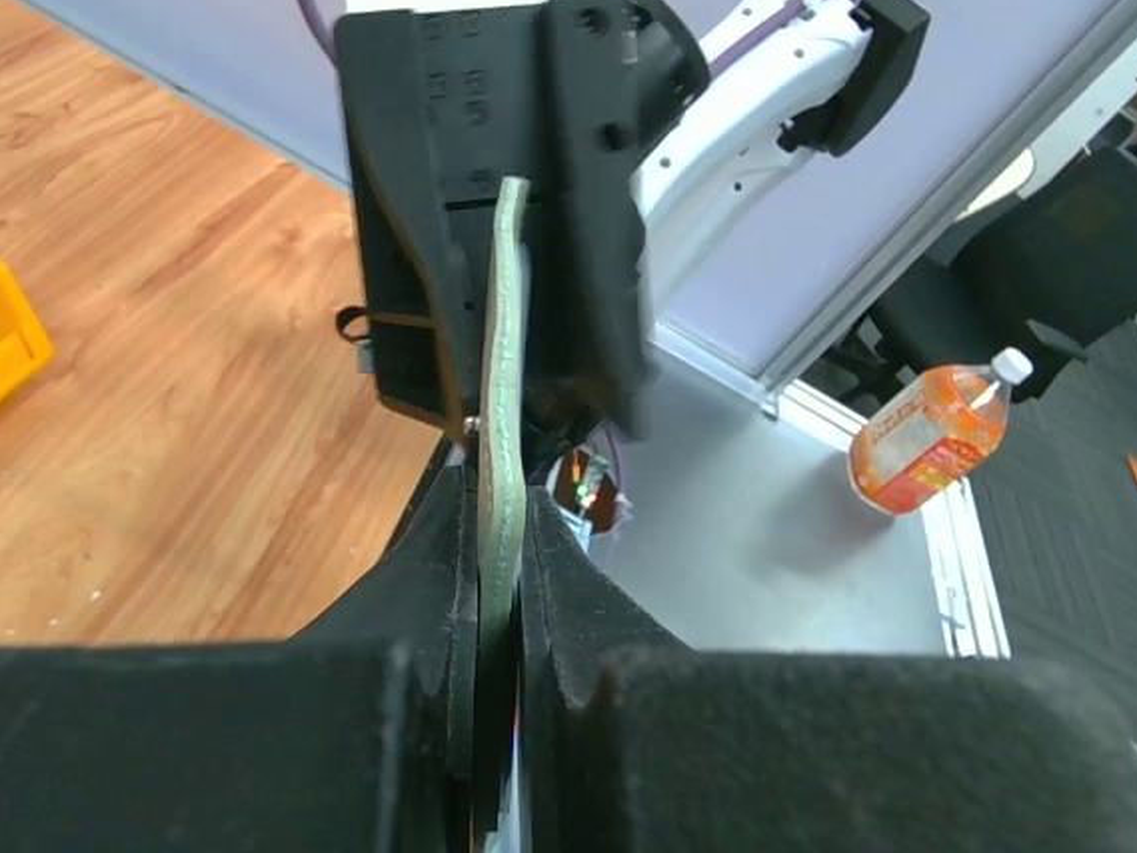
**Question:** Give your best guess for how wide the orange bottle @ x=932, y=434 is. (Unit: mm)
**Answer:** 95 millimeters

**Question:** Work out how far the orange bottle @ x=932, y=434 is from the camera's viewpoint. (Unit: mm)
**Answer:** 831 millimeters

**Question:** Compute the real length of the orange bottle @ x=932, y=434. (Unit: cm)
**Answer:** 20.2 centimeters

